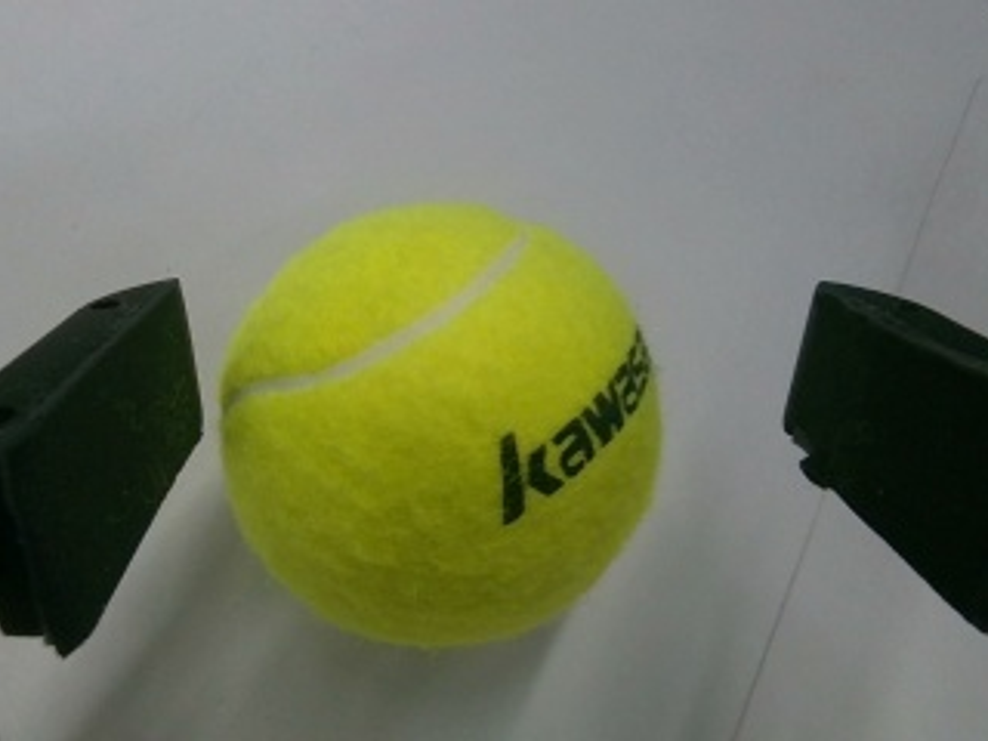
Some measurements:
<question>How wide does the ball measure?</question>
<answer>~5.7 cm</answer>
<question>What distance separates the ball from the camera?</question>
<answer>~7.4 cm</answer>
